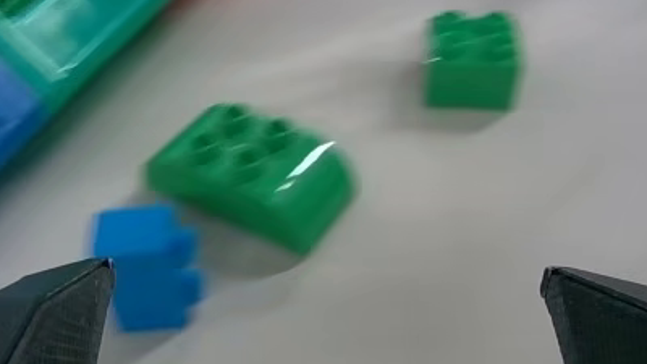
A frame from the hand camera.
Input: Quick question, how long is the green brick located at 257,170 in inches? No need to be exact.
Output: Roughly 2 inches.
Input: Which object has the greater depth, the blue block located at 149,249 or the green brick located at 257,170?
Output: The green brick.
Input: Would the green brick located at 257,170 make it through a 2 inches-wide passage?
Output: Yes.
